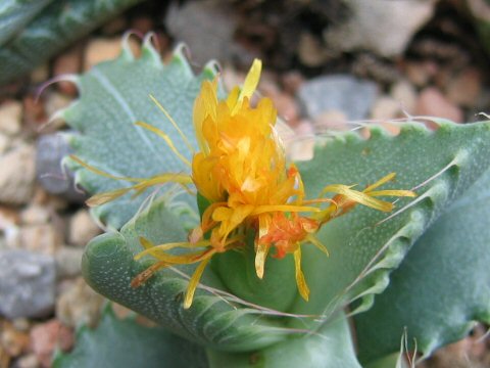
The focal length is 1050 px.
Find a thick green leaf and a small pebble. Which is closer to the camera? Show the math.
Thick green leaf: pixel (173, 287), depth: about 12.1 cm
Small pebble: pixel (338, 96), depth: about 18.8 cm
Compare the depths: 12.1 < 18.8
Closer to the camera: thick green leaf
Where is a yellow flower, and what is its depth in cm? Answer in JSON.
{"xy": [247, 186], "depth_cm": 11.6}
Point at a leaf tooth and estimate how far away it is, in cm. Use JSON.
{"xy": [183, 58], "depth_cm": 15.5}
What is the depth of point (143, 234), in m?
0.12
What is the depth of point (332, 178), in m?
0.14
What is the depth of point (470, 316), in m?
0.14
